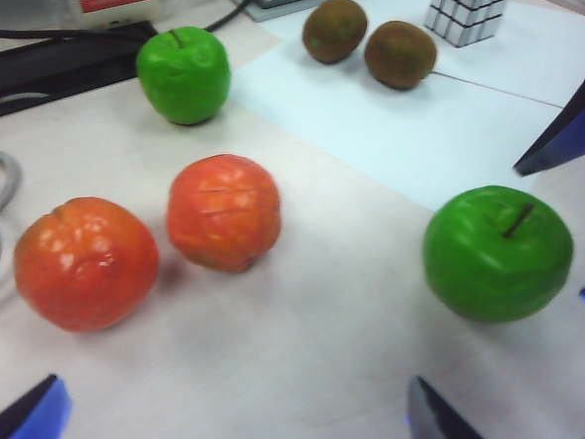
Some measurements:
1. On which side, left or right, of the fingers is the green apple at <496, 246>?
Right
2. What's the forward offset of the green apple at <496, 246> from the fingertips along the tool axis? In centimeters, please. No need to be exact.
About 14 cm
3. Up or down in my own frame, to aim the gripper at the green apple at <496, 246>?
Down
